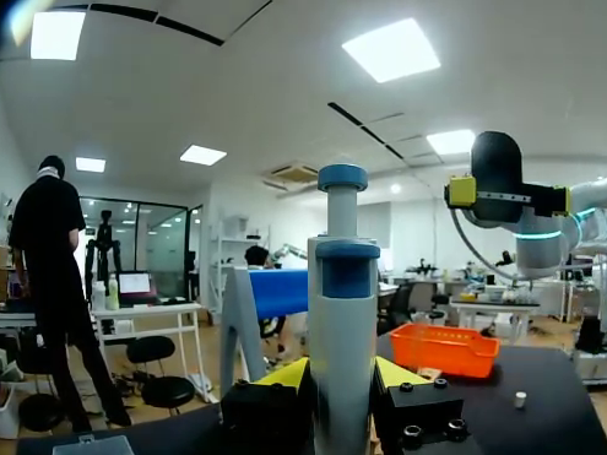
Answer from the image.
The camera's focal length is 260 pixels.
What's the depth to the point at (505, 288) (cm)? ~154.7 cm
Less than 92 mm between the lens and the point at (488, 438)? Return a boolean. false
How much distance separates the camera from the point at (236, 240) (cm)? ~478.9 cm
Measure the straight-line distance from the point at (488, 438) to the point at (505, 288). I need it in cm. ~185.9 cm
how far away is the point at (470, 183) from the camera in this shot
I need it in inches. ~7.2 in
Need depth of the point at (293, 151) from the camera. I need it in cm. ~367.8 cm
